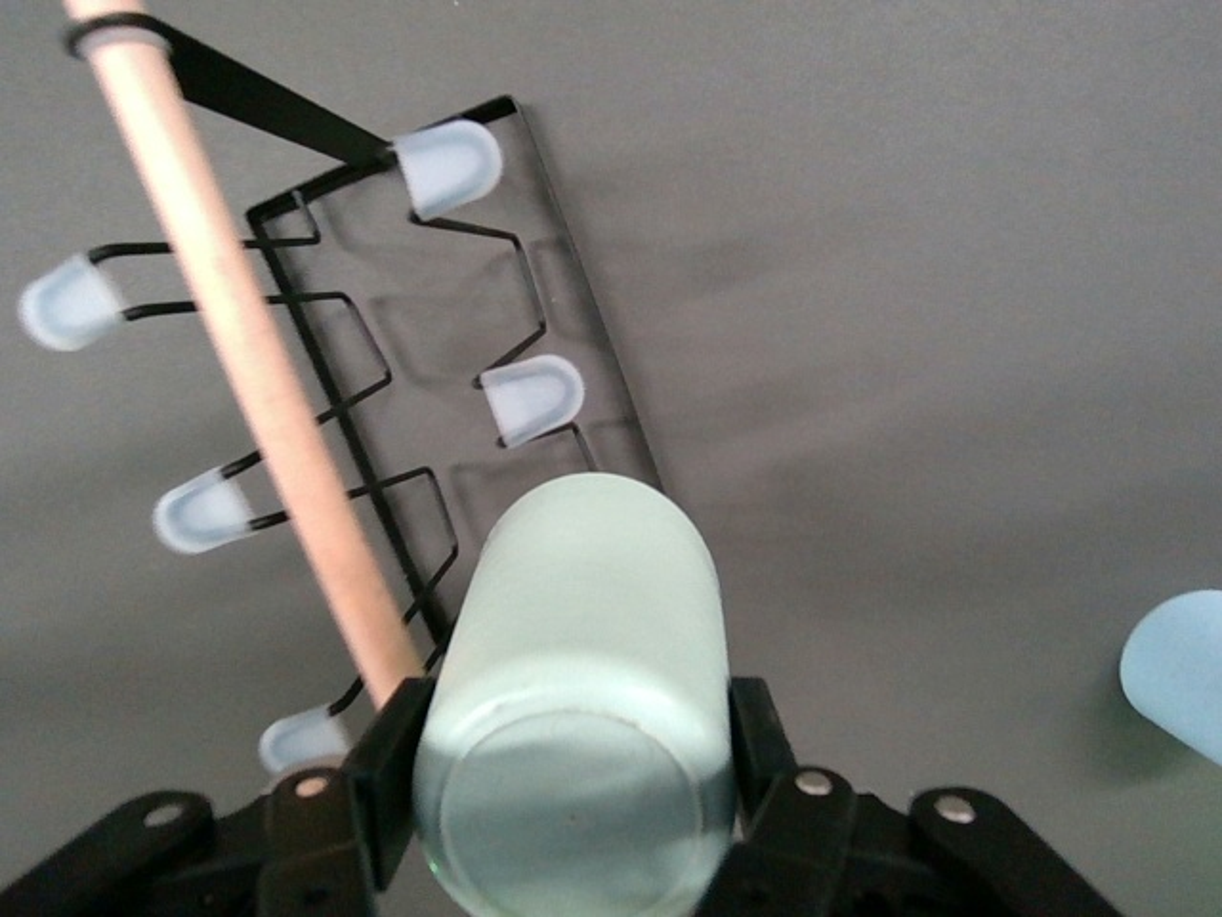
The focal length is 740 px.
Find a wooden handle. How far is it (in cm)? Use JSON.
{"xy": [134, 71], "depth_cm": 15.6}
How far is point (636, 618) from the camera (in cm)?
14.1
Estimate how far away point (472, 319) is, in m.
0.34
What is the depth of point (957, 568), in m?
0.36
